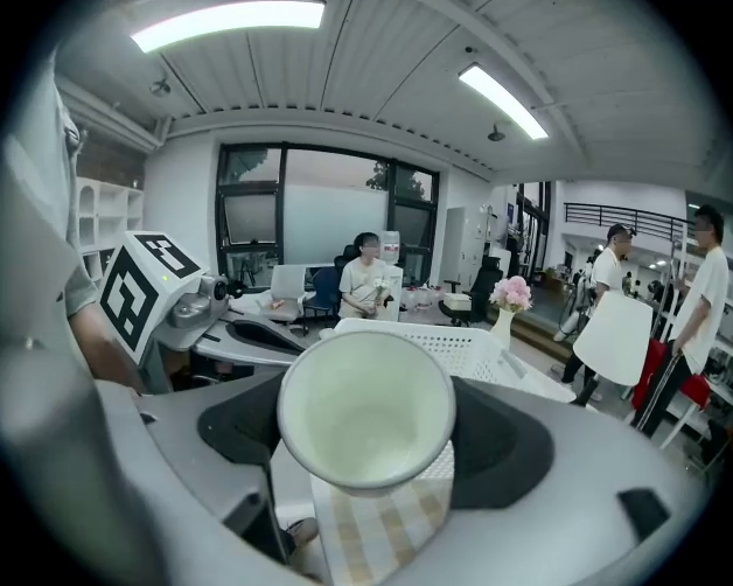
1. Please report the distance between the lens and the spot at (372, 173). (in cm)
About 249.0 cm.
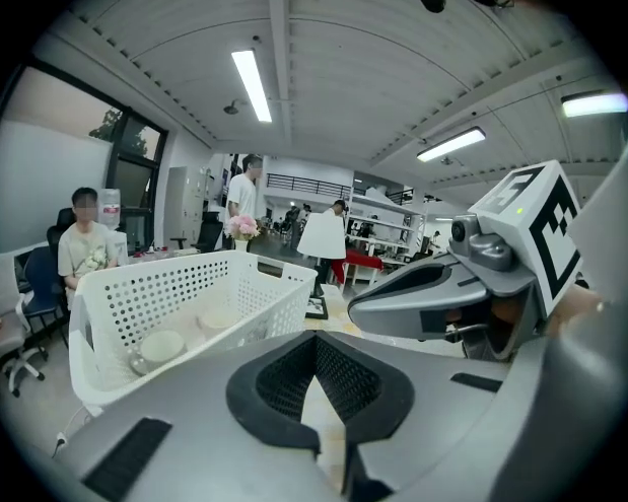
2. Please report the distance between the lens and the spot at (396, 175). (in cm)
About 339.3 cm.
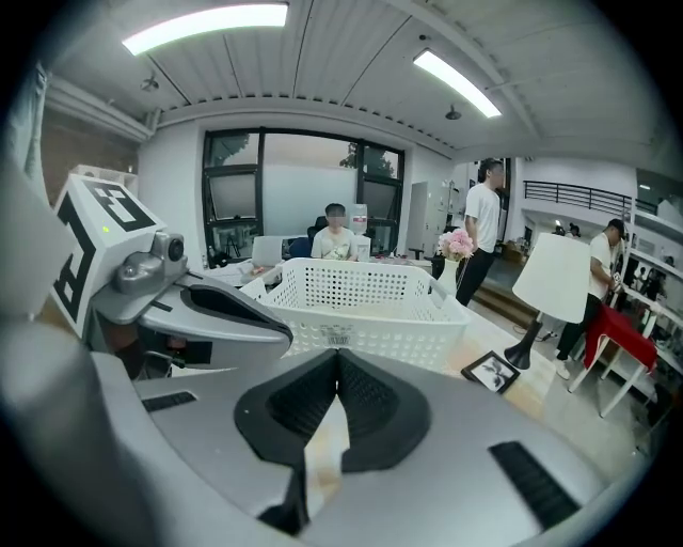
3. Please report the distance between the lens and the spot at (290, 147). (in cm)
About 217.5 cm.
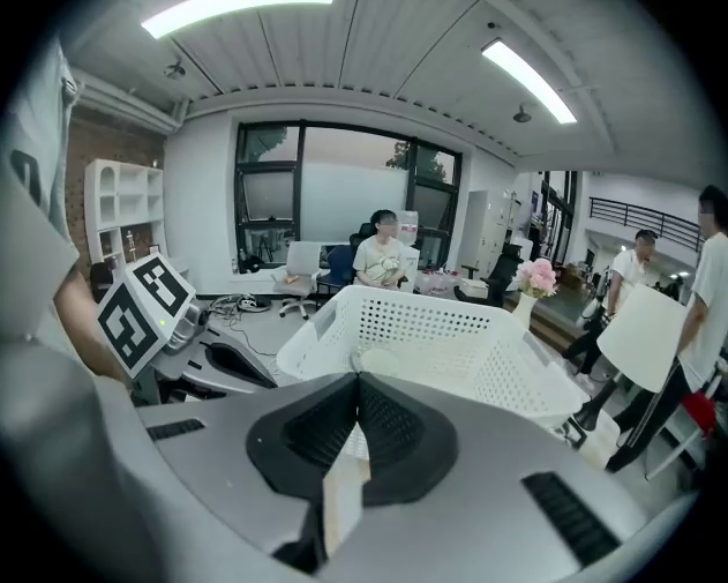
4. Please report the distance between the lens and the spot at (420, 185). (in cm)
About 250.3 cm.
